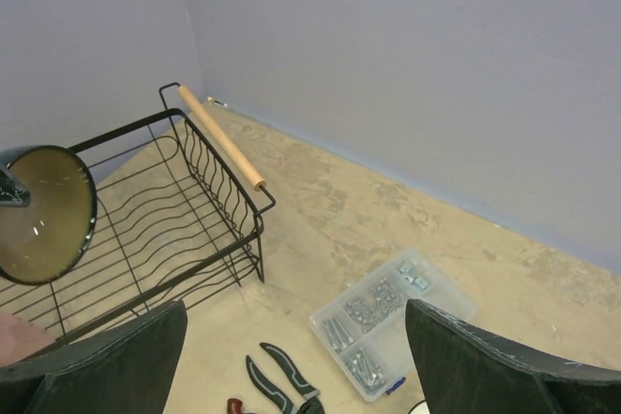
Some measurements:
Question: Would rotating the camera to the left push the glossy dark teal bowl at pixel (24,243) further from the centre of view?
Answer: no

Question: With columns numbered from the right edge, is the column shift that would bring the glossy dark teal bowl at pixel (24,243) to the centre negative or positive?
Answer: negative

